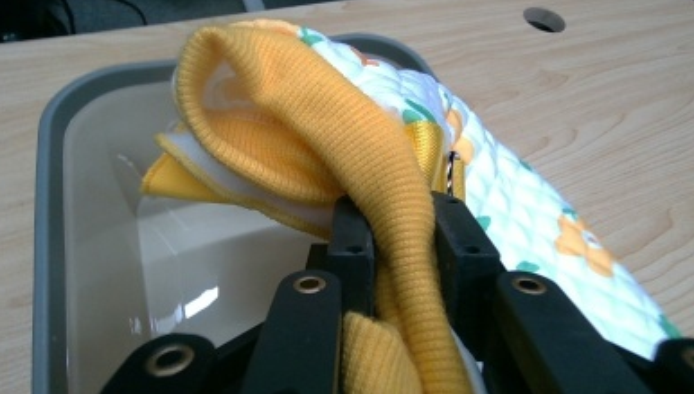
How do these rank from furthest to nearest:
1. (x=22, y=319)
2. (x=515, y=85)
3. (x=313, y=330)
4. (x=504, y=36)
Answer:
(x=504, y=36)
(x=515, y=85)
(x=22, y=319)
(x=313, y=330)

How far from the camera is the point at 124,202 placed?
9.15 inches

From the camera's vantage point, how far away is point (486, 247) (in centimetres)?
7.7

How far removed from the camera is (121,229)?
8.52 inches

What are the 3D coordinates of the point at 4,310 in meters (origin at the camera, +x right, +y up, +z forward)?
(-0.185, -0.061, 0.214)

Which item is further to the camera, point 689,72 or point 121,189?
point 689,72

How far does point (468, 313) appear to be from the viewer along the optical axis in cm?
7.8

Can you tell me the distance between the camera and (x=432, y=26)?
40.6 centimetres

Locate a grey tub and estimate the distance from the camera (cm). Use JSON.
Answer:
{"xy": [54, 166], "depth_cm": 16.7}

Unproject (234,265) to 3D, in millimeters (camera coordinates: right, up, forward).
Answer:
(-67, -41, 236)

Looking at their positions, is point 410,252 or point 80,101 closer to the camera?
point 410,252

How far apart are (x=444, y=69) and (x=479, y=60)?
42mm

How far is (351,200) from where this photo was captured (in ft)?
0.339

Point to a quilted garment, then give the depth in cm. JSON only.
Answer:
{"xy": [500, 188], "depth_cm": 14.8}

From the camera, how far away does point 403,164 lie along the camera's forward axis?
0.093m

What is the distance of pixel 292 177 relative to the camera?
106 millimetres

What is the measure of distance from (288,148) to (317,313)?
0.053 m

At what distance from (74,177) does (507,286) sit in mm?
188

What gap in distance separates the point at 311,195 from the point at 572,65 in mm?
399
